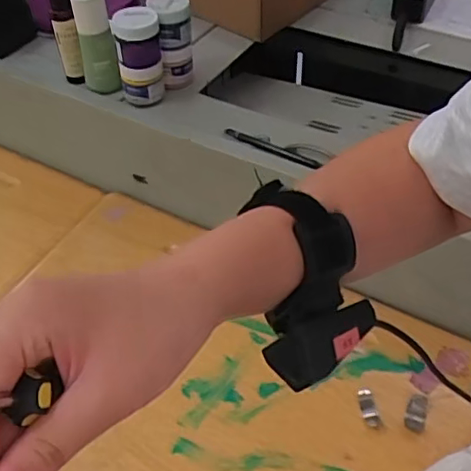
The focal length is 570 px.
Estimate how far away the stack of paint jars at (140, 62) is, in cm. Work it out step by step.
Endpoints: (132, 6), (146, 106)
Physical size: about 13.2 cm
Size in pixels = sqrt((146 - 132)^2 + (106 - 6)^2) = 101 px
Distance = focal length * physical size / size in pixels = 570 * 13.2 / 101 = 74.5 cm
